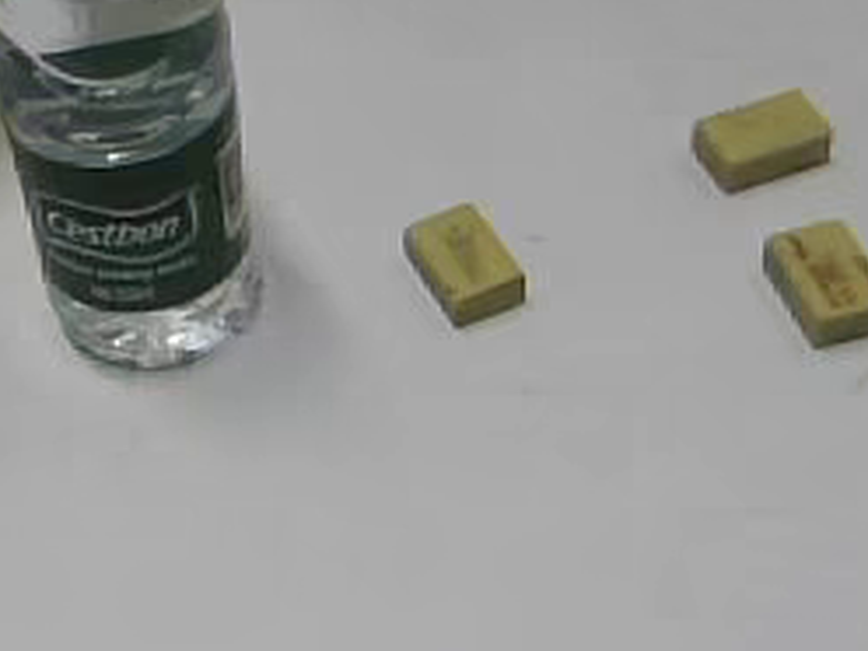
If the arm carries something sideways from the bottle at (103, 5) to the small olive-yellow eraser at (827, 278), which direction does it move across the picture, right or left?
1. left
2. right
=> 2
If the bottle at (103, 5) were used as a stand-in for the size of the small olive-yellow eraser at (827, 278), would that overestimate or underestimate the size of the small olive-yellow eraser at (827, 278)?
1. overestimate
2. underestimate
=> 1
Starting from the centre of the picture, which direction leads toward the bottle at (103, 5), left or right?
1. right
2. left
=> 2
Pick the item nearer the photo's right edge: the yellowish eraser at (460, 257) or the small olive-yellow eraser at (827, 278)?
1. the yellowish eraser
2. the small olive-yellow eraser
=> 2
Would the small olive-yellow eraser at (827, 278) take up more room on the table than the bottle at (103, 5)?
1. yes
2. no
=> 2
